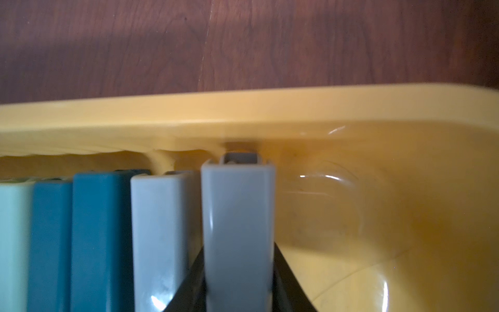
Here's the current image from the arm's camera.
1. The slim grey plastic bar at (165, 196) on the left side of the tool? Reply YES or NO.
YES
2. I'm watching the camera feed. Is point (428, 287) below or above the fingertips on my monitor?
below
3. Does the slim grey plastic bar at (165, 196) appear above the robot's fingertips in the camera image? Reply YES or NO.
YES
